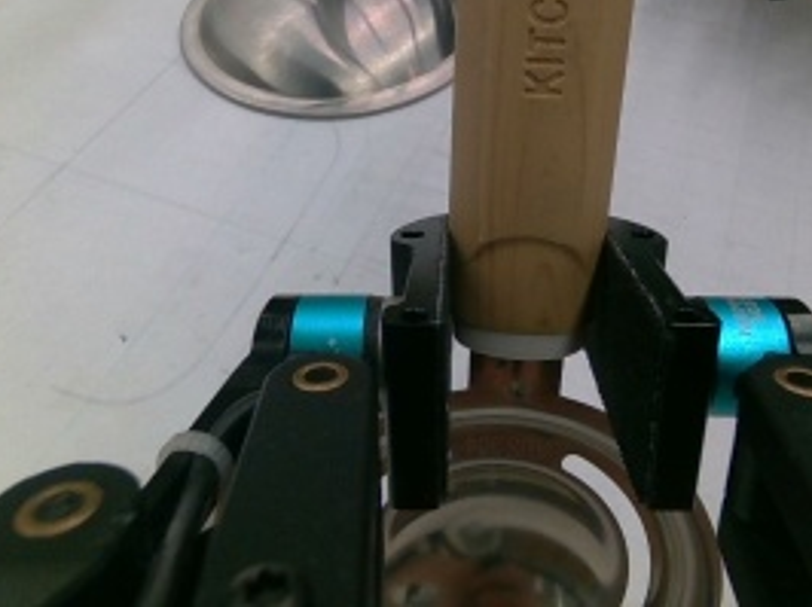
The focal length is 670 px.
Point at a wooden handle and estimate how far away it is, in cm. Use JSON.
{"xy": [544, 71], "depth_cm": 9.1}
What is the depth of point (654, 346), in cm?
7.9
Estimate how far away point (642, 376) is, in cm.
8.3
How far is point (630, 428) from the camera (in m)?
0.087
